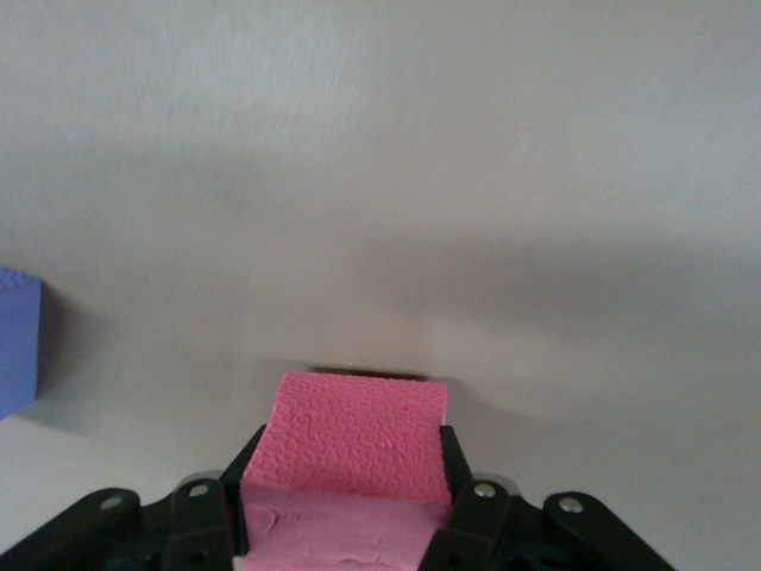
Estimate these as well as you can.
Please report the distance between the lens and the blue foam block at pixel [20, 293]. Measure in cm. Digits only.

17.8

